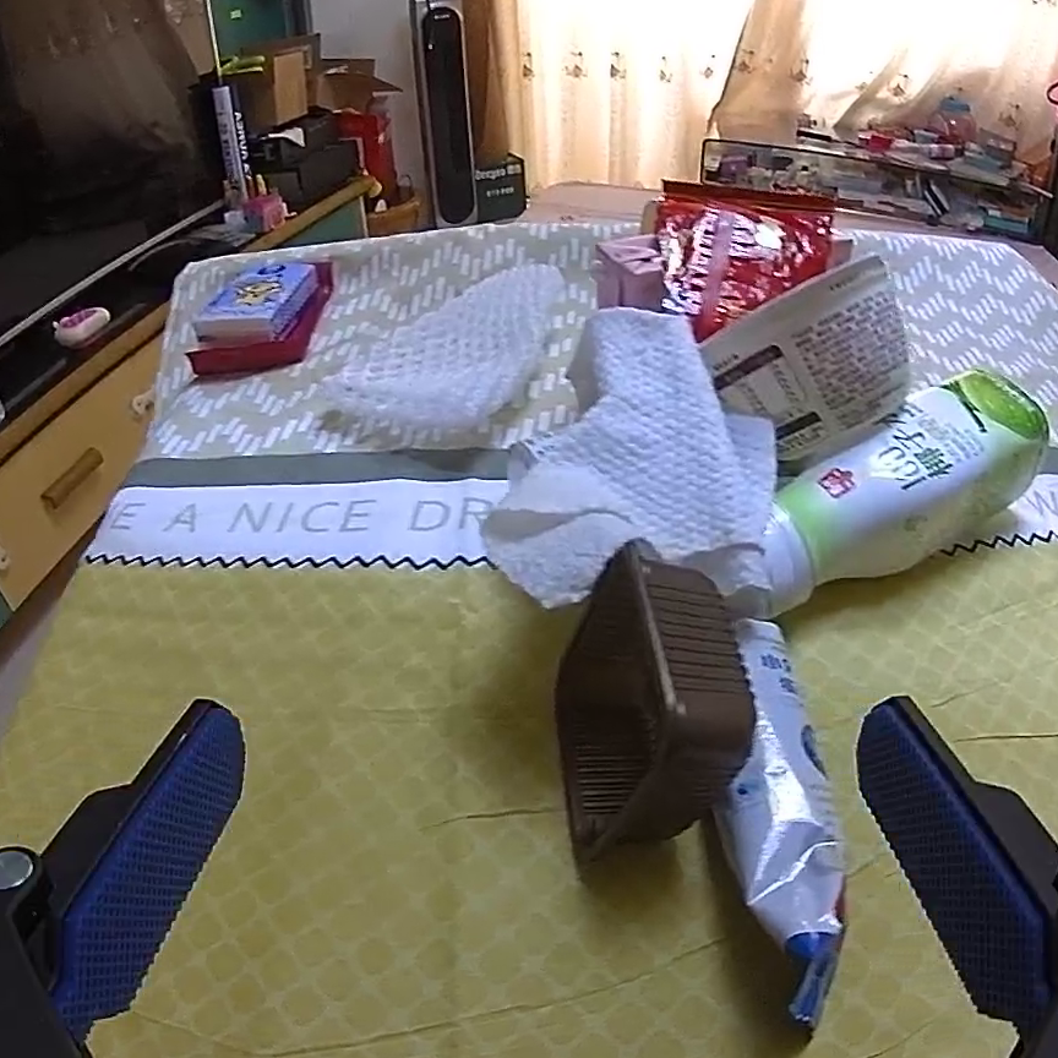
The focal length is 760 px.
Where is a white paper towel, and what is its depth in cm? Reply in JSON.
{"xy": [658, 467], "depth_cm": 22.6}
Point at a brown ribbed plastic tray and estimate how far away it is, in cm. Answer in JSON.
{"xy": [652, 693], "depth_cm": 16.0}
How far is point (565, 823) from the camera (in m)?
0.20
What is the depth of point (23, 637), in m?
1.16
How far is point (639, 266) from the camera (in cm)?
29.7
